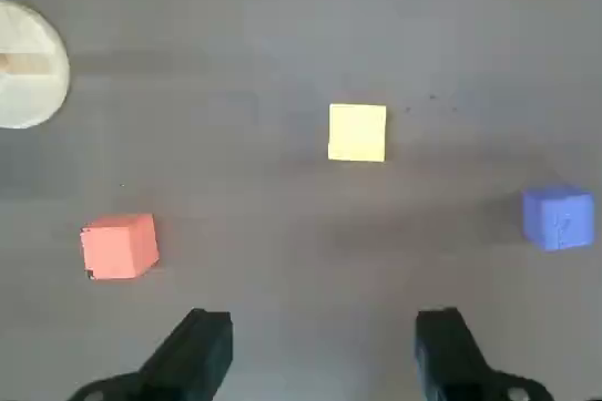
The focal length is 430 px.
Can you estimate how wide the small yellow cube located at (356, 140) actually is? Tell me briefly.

Approximately 6.0 cm.

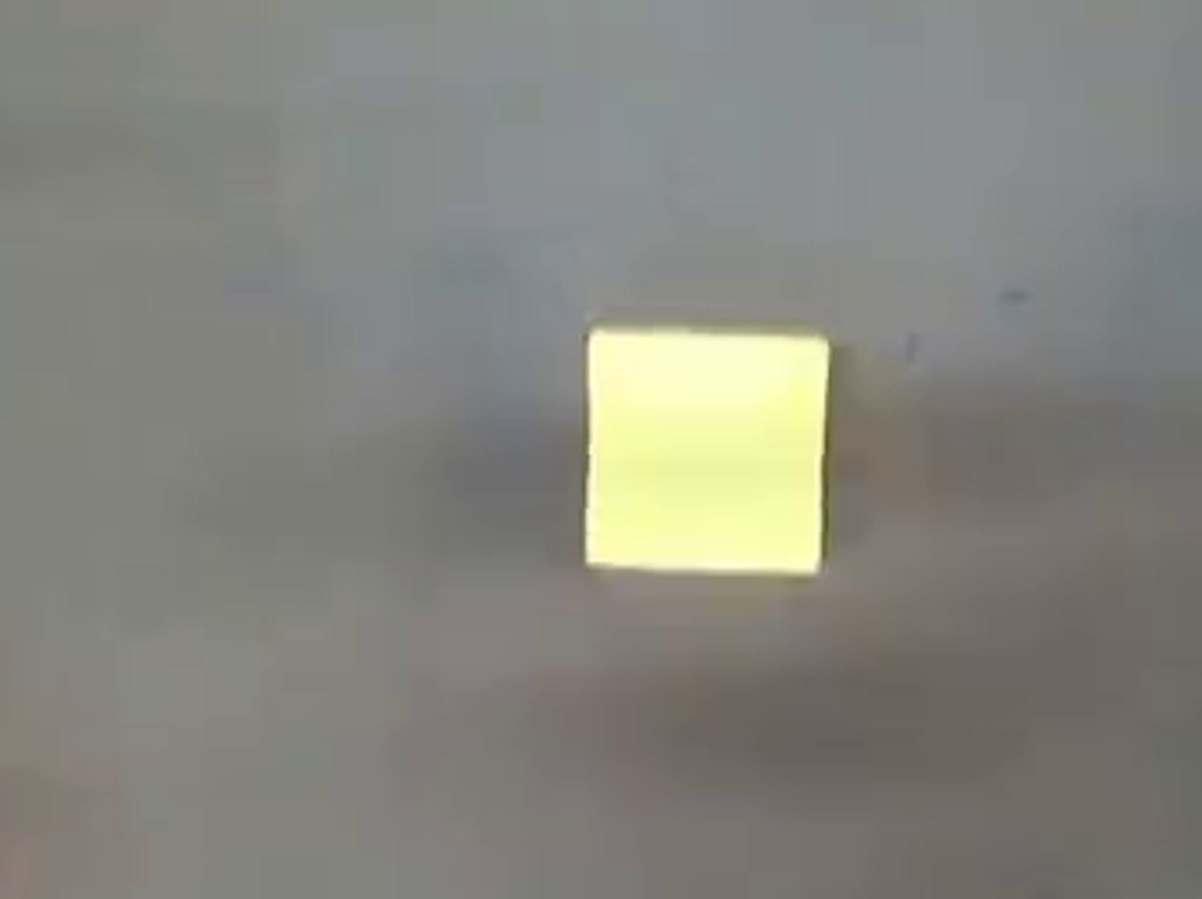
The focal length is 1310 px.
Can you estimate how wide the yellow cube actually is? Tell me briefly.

Approximately 6.0 cm.

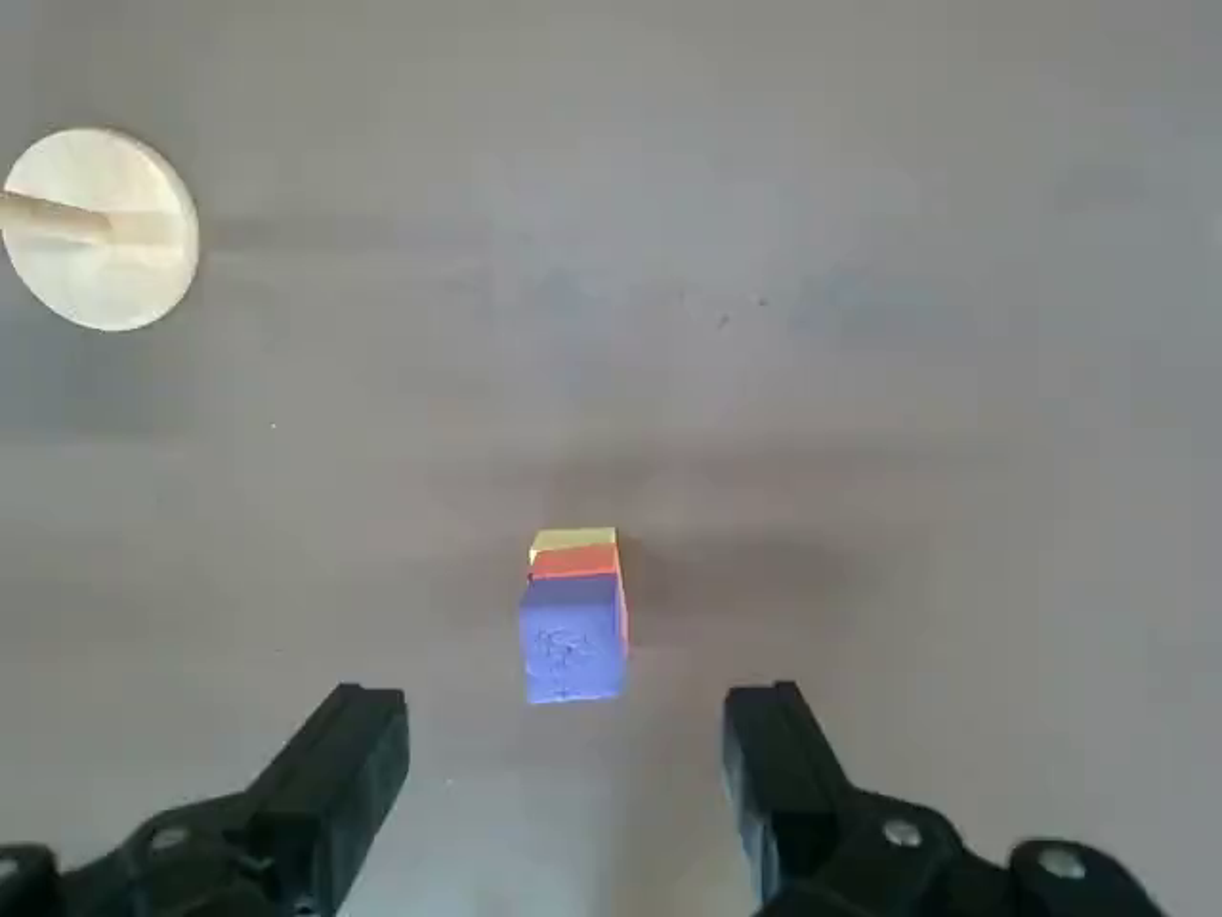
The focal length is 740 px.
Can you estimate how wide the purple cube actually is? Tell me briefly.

Approximately 5.7 cm.

